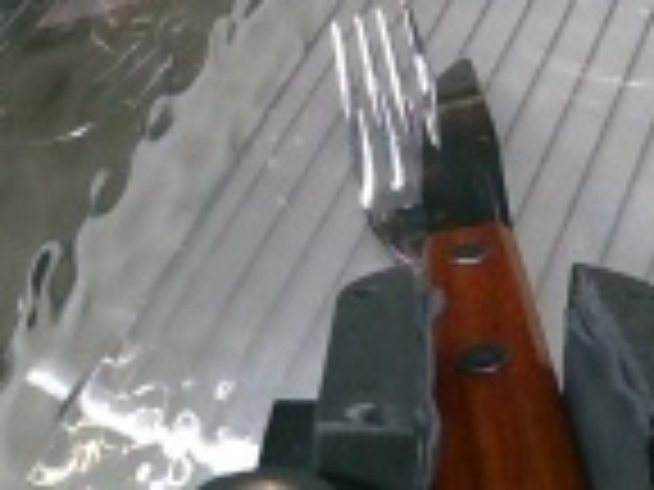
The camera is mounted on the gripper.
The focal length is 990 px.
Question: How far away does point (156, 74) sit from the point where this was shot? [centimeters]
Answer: 20.3 centimeters

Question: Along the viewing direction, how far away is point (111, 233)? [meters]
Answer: 0.204 meters

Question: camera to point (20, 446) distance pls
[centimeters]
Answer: 19.5 centimeters

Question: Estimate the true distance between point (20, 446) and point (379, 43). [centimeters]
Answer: 12.3 centimeters

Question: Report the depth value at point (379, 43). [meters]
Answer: 0.241 meters

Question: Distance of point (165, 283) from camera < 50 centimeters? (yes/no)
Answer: yes

